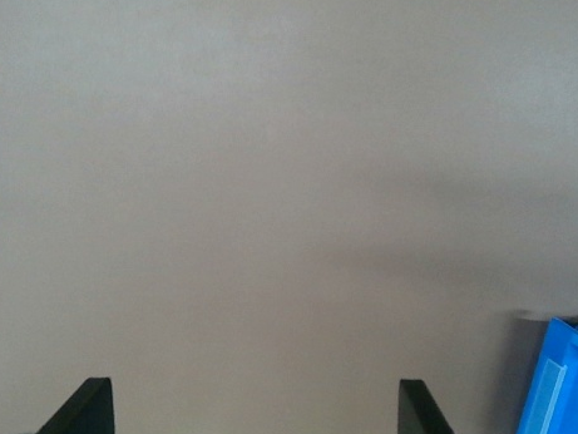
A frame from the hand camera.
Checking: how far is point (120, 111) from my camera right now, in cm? 60.3 centimetres.
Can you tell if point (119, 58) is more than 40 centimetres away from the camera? Yes.
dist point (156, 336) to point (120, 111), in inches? 12.0 inches.
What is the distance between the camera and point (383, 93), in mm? 580 millimetres.
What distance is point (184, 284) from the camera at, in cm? 64.7 centimetres.
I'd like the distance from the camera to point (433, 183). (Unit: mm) 599 millimetres.
